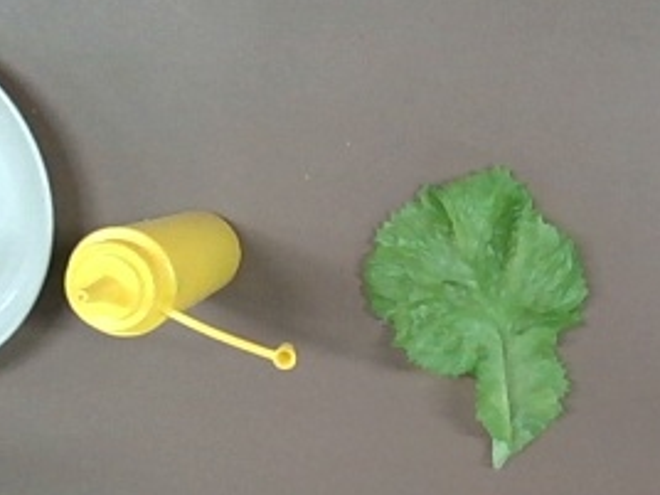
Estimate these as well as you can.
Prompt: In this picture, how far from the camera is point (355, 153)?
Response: 54.6 cm.

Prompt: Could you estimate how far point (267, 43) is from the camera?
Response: 54.6 cm.

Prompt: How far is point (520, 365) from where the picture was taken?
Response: 52.9 cm.

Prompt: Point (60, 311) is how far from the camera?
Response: 57.8 cm.

